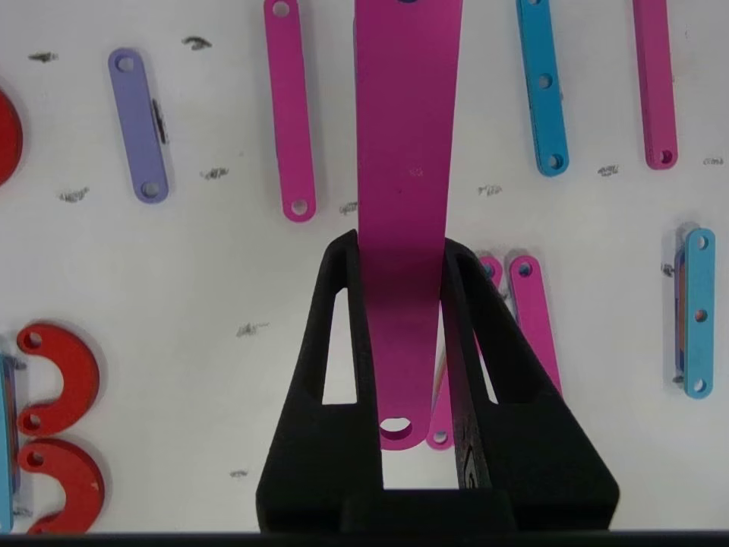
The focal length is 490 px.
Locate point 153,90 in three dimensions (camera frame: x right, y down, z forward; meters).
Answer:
(-0.124, -0.107, 0.285)

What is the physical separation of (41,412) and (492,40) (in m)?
0.357

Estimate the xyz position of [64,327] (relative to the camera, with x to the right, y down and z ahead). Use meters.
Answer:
(-0.181, 0.033, 0.294)

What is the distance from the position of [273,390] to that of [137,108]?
0.187 meters

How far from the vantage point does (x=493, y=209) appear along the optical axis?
31.8cm

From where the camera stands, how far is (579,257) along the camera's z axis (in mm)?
329

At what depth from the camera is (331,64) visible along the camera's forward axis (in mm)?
295

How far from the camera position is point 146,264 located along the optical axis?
295 mm

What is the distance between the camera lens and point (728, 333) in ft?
1.146

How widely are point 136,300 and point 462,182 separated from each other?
0.707ft

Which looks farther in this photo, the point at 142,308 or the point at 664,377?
the point at 664,377

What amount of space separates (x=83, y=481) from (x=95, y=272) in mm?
128

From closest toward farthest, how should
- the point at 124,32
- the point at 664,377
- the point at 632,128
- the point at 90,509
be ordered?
the point at 124,32 → the point at 90,509 → the point at 632,128 → the point at 664,377

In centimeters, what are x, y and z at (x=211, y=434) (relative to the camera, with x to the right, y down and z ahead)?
(-9.8, 10.2, 31.2)

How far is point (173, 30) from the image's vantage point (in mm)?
282

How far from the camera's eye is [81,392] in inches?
11.48

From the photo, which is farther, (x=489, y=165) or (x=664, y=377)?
(x=664, y=377)

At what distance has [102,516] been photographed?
1.018 feet

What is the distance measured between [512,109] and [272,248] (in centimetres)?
17.6

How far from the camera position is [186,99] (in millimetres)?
287

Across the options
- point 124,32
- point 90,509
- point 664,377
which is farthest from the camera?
point 664,377

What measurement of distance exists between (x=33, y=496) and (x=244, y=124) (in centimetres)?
26.5

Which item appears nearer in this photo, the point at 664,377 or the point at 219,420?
the point at 219,420
